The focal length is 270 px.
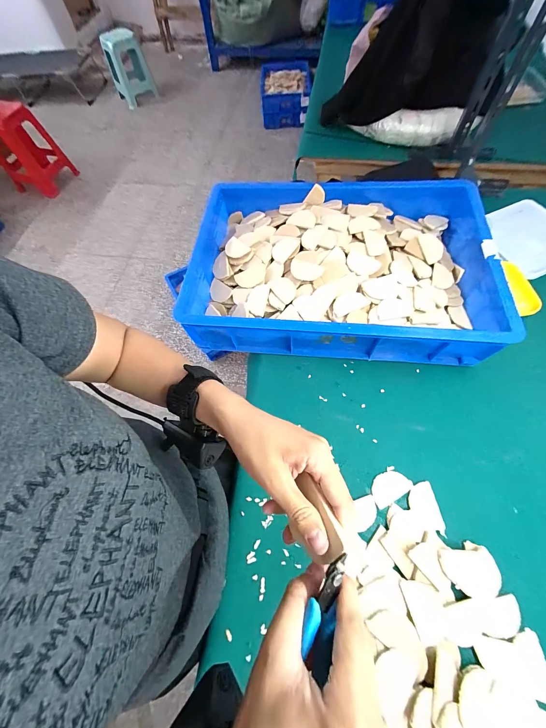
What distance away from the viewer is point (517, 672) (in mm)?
355

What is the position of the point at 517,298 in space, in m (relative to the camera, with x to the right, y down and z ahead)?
(0.521, -0.138, 0.578)

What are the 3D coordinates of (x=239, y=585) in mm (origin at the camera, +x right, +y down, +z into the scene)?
(-50, 333, 408)

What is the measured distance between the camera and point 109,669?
0.15 metres

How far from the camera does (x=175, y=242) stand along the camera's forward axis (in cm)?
184.5

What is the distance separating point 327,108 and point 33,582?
4.172 ft

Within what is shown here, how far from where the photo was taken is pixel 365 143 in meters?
0.93

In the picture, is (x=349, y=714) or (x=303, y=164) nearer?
(x=349, y=714)

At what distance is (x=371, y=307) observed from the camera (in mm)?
518

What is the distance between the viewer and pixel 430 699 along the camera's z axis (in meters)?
0.34

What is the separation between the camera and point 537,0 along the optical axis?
57.8 centimetres

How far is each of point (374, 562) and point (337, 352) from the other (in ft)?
1.17

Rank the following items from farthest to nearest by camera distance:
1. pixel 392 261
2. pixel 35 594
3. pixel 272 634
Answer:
1. pixel 392 261
2. pixel 272 634
3. pixel 35 594

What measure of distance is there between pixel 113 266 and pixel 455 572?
217.7 cm

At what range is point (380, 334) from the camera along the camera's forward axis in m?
0.47

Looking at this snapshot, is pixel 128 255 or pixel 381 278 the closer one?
pixel 381 278

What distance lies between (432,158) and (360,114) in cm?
27.4

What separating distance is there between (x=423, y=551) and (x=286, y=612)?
339mm

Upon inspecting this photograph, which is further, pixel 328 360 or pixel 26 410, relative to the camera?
pixel 328 360

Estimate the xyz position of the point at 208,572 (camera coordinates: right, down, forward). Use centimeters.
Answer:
(-7.4, 24.2, 31.5)

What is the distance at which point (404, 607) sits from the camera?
38.1 centimetres

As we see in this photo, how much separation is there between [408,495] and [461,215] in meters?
0.65

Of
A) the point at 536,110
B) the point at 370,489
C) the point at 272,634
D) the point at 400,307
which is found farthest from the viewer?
the point at 536,110
